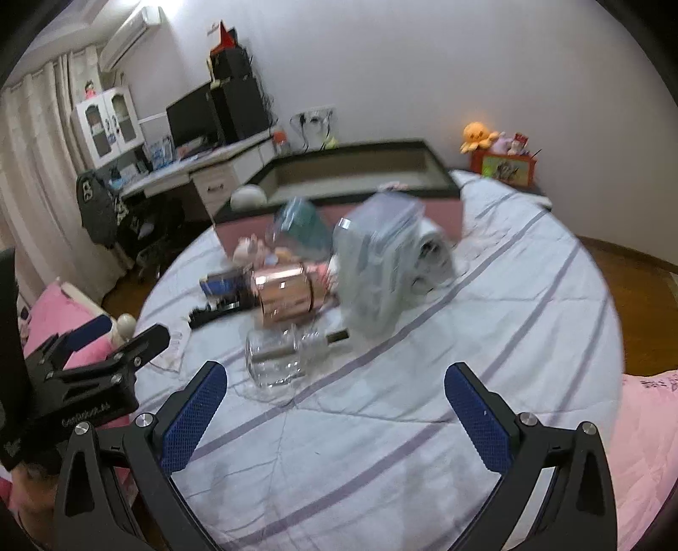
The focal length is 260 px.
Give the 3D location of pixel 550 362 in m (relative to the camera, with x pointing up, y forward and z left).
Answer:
(-0.050, 0.130, -0.151)

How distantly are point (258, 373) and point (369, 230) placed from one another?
0.126m

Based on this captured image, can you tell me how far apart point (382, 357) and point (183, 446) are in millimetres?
136

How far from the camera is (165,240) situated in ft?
5.748

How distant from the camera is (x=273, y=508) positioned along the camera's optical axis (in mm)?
105

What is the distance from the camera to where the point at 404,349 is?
173 mm

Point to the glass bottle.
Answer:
[284,352]

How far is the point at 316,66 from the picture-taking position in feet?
3.391

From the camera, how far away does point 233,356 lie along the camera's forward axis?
19.3 cm

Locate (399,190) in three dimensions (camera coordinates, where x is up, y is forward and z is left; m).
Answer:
(0.094, 0.229, -0.063)

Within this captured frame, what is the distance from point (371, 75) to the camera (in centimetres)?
100.6

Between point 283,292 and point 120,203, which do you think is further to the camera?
point 120,203

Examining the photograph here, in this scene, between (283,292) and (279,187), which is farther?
(279,187)

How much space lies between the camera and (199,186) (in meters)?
1.185

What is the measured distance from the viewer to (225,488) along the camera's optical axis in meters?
0.115

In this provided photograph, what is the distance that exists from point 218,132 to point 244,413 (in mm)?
1477

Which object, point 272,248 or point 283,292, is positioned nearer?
point 283,292

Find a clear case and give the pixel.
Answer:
(373, 271)

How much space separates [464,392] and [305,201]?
0.215 metres
